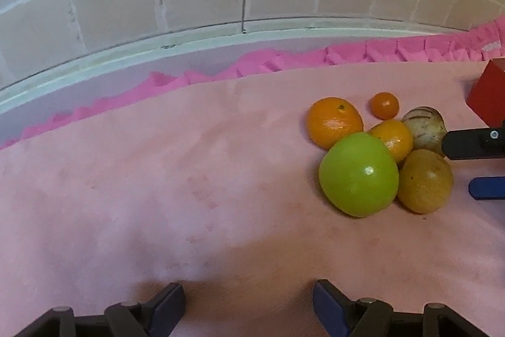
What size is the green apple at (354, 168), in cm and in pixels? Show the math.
Real span: about 4.7 cm
Edge pixels: (339, 140), (378, 211)
Span in pixels = sqrt((378 - 339)^2 + (211 - 140)^2) = 81 px
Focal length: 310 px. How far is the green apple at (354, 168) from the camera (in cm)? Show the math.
Distance = focal length * real span / span in pixels = 310 * 4.7 / 81 = 18.0 cm
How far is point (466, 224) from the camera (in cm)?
18.9
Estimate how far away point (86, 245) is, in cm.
16.5
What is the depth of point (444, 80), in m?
0.277
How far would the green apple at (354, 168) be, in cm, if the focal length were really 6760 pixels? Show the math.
Distance = focal length * real span / span in pixels = 6760 * 4.7 / 81 = 392.2 cm
